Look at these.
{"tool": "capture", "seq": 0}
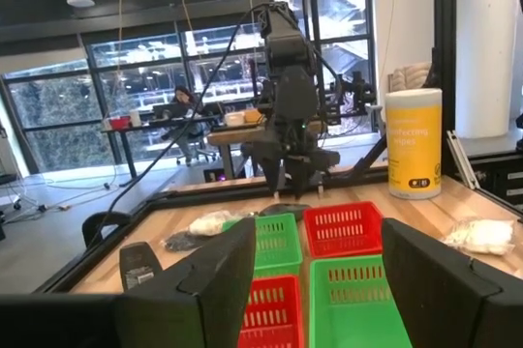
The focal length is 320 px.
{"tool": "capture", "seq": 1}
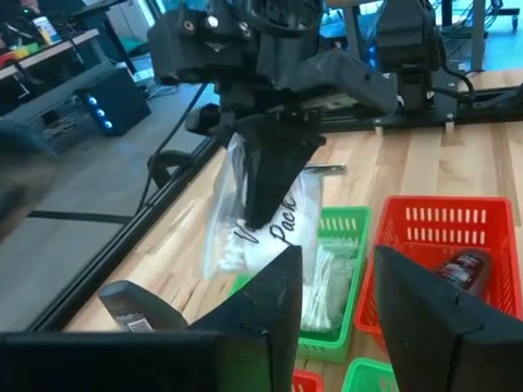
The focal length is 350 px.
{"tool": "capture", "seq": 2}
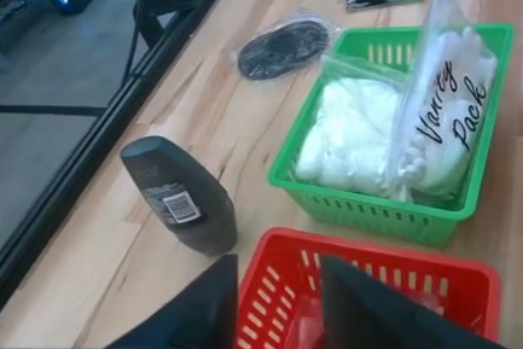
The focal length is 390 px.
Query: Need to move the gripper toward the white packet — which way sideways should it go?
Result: right
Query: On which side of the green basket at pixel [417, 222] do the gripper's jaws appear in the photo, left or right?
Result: left
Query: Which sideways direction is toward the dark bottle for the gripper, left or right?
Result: left
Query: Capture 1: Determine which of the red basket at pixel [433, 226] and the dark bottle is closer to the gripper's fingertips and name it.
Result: the dark bottle
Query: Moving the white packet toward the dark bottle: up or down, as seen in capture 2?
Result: down
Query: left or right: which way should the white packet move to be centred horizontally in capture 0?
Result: left
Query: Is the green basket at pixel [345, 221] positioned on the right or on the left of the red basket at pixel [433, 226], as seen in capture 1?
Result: left
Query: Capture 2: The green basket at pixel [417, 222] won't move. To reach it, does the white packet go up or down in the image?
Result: down
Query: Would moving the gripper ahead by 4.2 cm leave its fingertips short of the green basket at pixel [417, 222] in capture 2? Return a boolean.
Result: true
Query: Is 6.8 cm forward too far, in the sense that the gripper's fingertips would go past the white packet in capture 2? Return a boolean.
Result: false
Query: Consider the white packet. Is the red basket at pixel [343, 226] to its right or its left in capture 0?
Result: left
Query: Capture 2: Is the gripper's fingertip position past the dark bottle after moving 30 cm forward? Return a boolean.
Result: true
